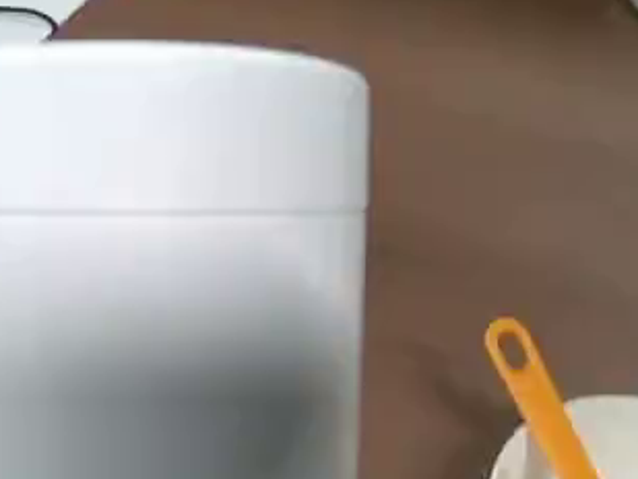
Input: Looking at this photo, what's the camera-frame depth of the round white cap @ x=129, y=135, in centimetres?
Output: 7.2
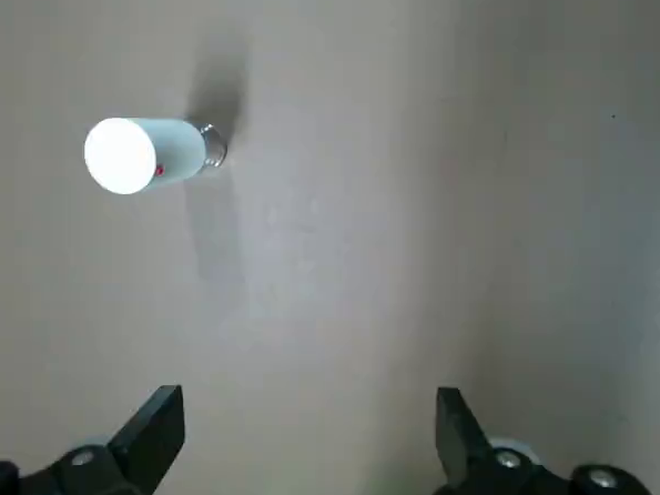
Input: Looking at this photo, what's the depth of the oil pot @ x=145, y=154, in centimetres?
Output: 33.8
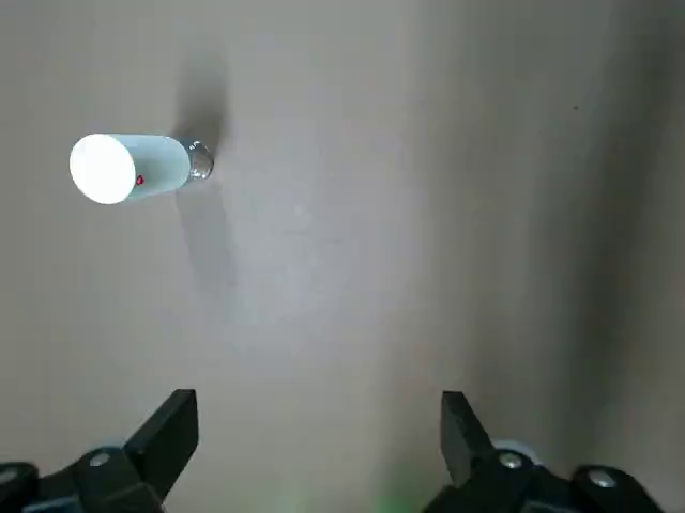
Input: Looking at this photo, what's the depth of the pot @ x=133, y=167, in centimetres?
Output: 34.9
